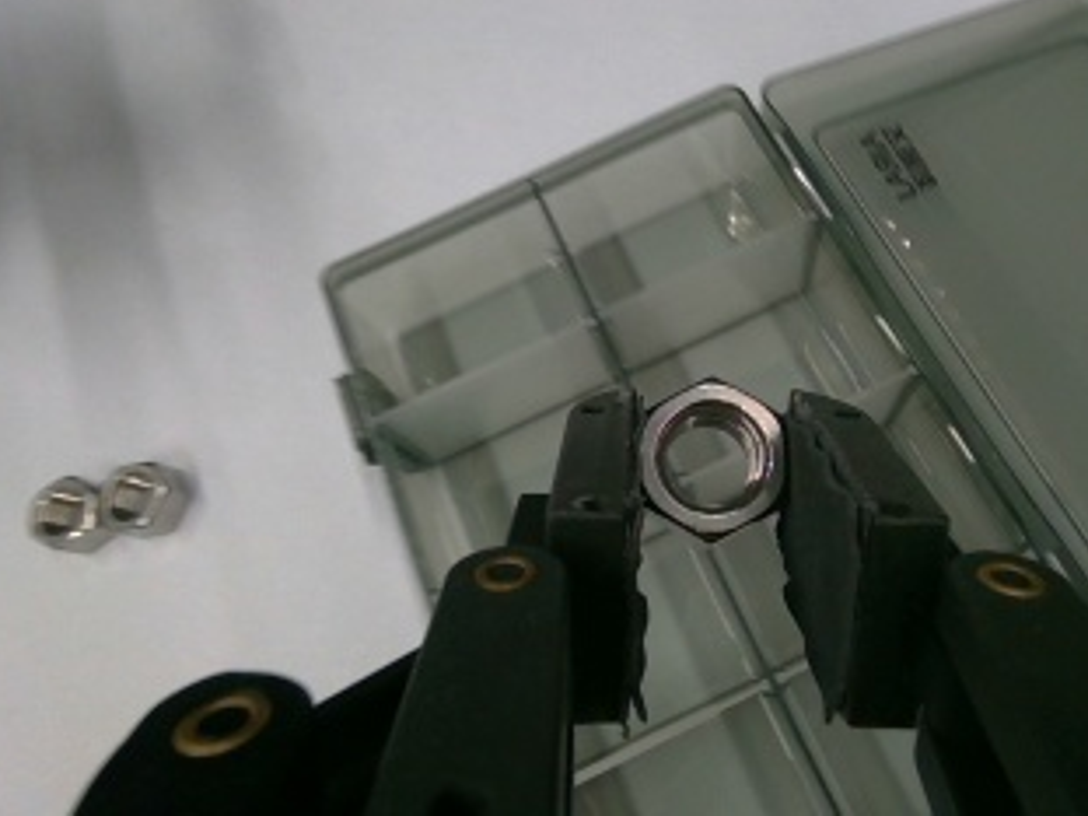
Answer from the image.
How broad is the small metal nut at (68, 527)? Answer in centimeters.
About 2.1 cm.
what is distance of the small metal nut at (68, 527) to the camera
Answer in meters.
That's 0.234 m.
